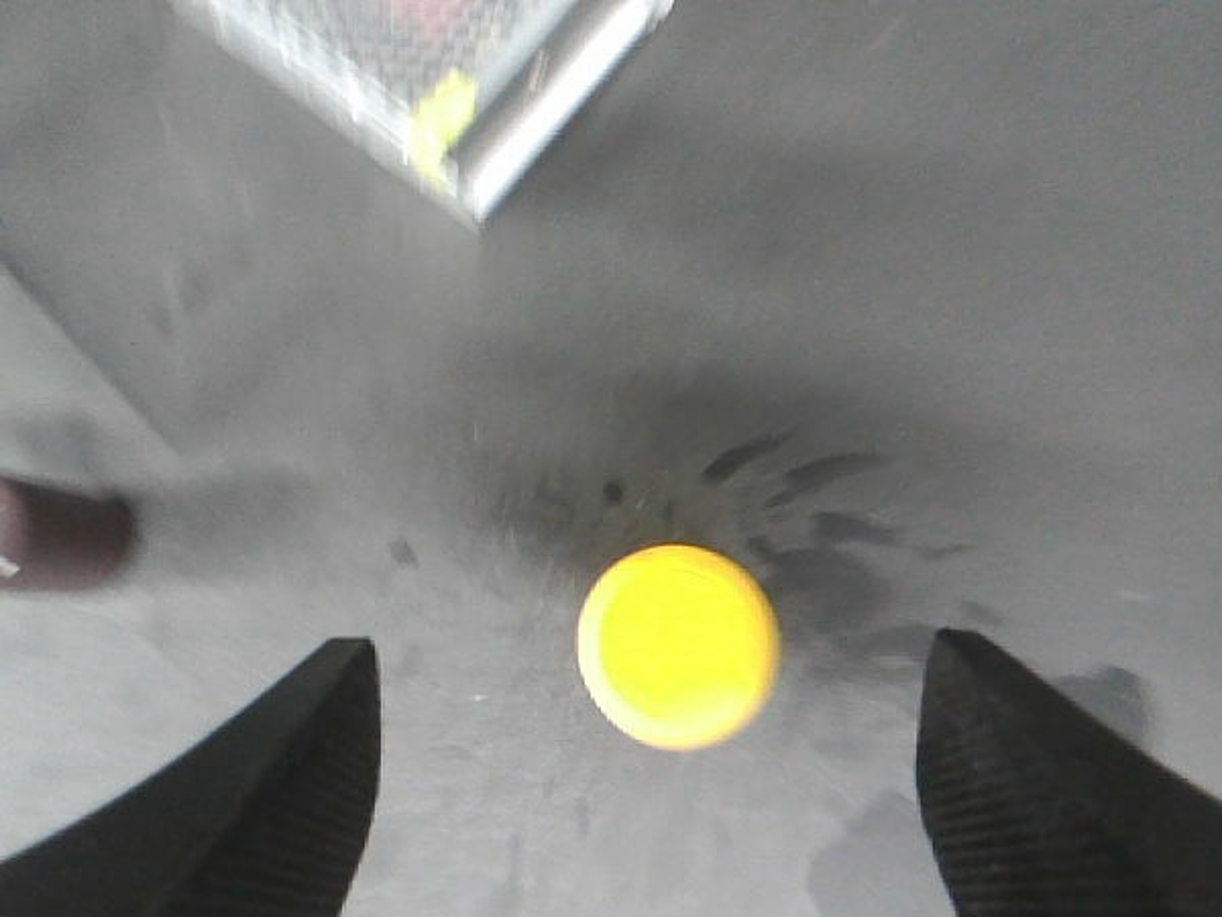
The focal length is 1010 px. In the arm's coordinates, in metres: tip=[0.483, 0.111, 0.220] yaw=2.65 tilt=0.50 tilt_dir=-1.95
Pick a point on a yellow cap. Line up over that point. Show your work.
Yellow cap: pixel (677, 622)
Where the gripper would land: (666, 661)
Error right in the image ~ 0.003 m
Error up in the image ~ 0.007 m
Image right, in the arm's axes = (cos(yaw), sin(yaw)) = (cos(2.65), sin(2.65)) = (-0.882, 0.472)
Image up, in the arm's axes = (-sin(yaw), cos(yaw)) = (-0.472, -0.882)
Move = error right * image right + error up * image up = 0.003 * (-0.882, 0.472) + 0.007 * (-0.472, -0.882) = (-0.006, -0.005) m
Target = tip + move = (0.483, 0.111) + (-0.006, -0.005) = (0.477, 0.106) m
Distance to move = sqrt((-0.006)**2 + (-0.005)**2) = 0.008 m
Lined up already (within 0.02 m)? 0.008 < 0.02, so yes
